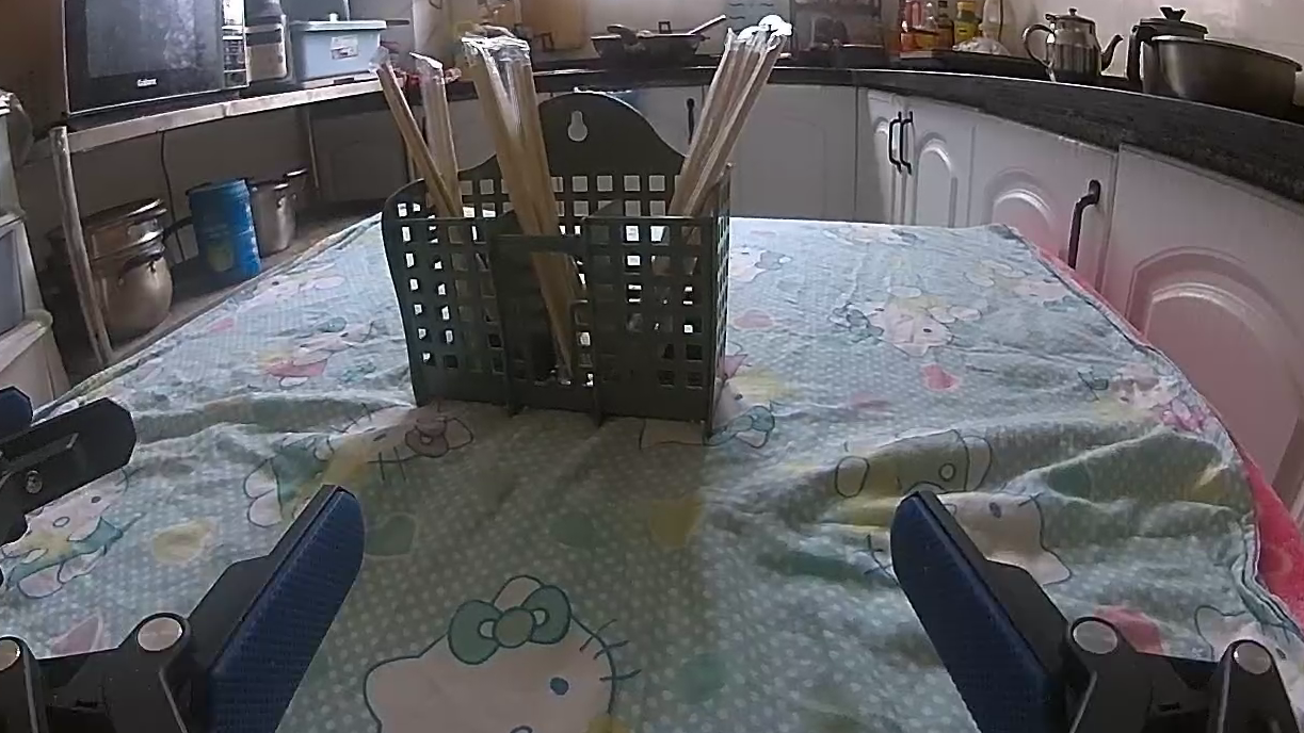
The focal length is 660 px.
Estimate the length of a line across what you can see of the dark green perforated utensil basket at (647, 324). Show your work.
True span ~ 17.6 cm
Edge pixels: (540, 406), (572, 94)
Apparent span = sqrt((572 - 540)**2 + (406 - 94)**2) = 314 px
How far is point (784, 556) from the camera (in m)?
0.230
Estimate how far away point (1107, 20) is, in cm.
109.6
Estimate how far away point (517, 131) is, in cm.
35.0
